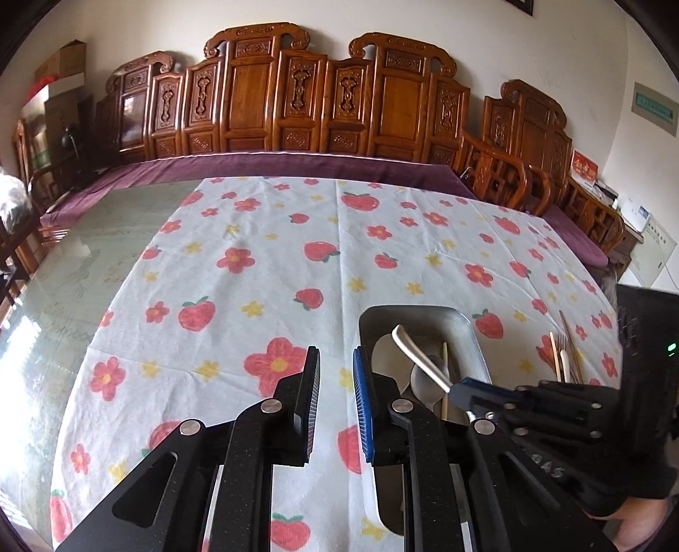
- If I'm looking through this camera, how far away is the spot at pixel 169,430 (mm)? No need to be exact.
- It's 184 mm away.
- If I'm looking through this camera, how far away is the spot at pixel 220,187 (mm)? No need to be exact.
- It's 546 mm away.
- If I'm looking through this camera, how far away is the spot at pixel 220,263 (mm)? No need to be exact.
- It's 358 mm away.
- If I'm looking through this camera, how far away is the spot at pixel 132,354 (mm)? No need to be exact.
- It's 232 mm away.
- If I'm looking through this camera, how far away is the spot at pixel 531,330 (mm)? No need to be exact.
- It's 322 mm away.
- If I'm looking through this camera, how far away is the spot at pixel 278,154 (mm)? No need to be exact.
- It's 1059 mm away.
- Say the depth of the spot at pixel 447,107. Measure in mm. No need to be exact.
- It's 1029 mm away.
